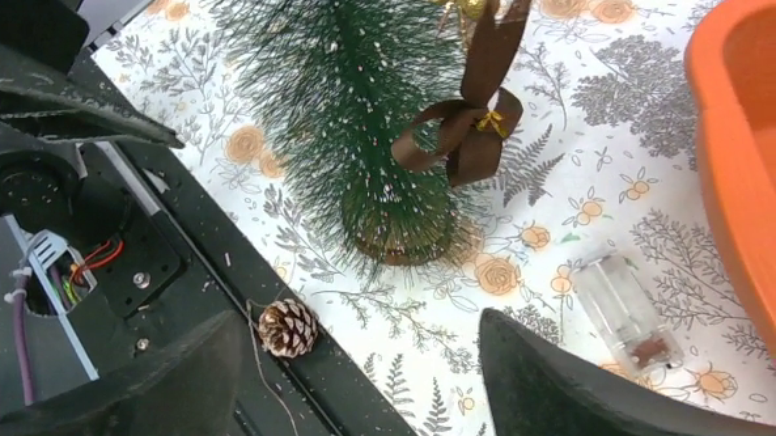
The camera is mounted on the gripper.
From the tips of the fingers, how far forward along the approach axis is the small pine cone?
4.6 in
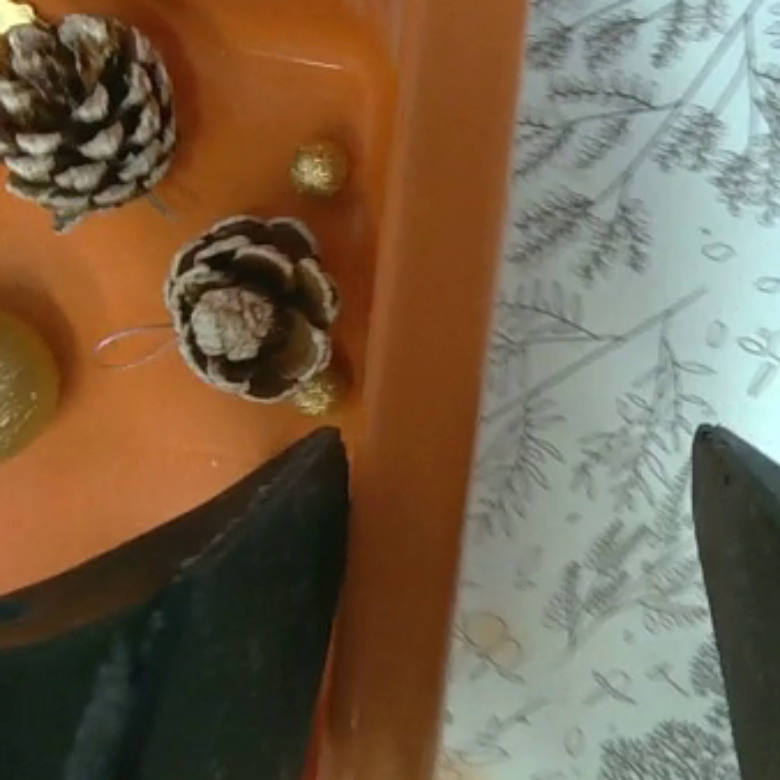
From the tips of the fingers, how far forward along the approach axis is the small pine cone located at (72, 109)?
2.9 in
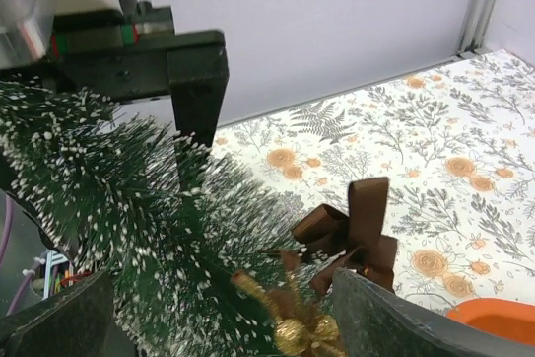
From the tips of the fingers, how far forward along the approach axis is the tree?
1.4 in
